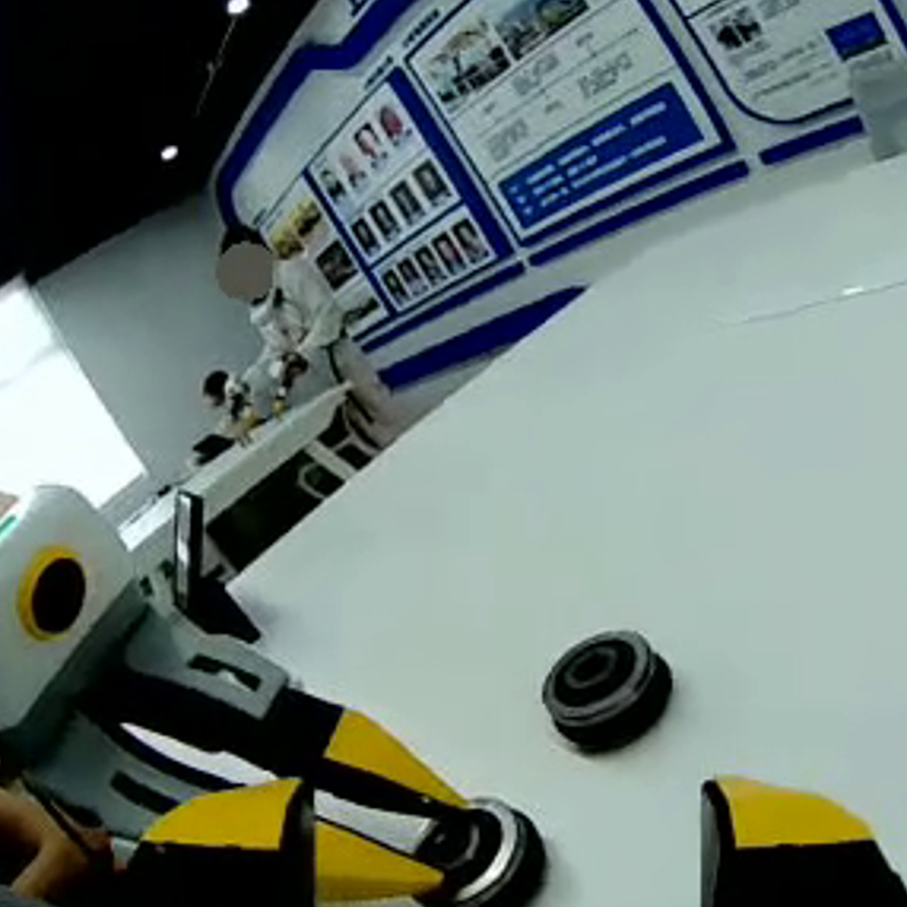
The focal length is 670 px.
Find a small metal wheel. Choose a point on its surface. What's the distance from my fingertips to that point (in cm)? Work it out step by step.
Where the fingertips would meet: pixel (527, 780), depth ≈ 12.5 cm
Small metal wheel: pixel (610, 686), depth ≈ 20.9 cm
Ahead = object depth - fingertip depth = 20.9 - 12.5 = 8.4 cm
Right of the fingertips ≈ 3.0 cm
Down from the fingertips ≈ 0.7 cm
Distance = sqrt(ahead^2 + right^2 + down^2) = sqrt(8.4^2 + 3.0^2 + 0.7^2) = 8.9 cm
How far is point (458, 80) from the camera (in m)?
2.507
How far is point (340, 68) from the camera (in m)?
2.817
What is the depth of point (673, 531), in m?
0.309
